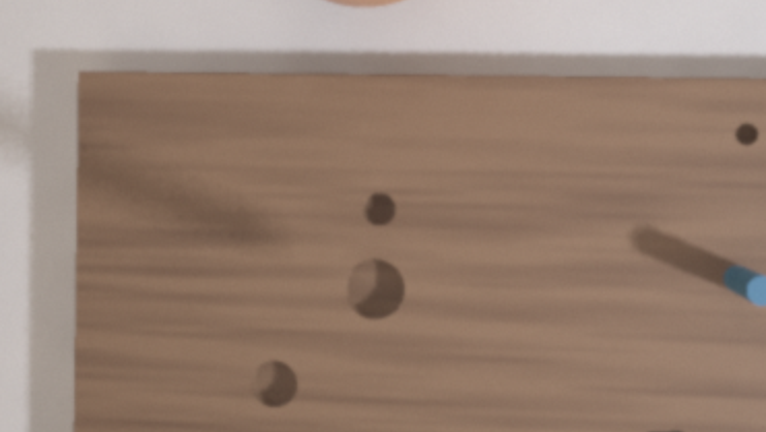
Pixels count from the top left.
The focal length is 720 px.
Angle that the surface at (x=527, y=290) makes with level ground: 0°
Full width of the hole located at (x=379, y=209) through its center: 0.8 cm
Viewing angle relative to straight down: 9°
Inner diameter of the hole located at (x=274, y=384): 1.2 cm
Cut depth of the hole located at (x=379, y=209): 0.4 cm
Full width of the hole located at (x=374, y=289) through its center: 1.5 cm
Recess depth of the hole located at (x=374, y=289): 0.5 cm
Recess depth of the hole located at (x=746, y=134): 0.3 cm
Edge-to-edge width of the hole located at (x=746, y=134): 0.5 cm
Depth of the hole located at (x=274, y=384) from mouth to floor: 0.4 cm
